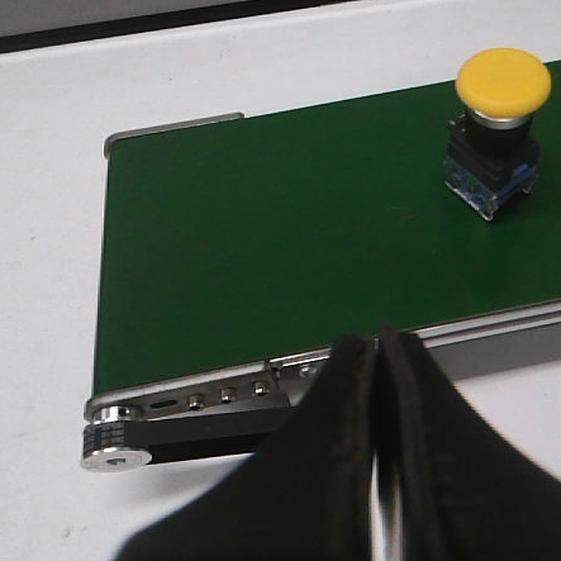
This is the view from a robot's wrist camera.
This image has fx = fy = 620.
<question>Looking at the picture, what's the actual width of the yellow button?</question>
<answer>1.5 in</answer>
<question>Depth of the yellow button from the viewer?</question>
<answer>9.7 in</answer>
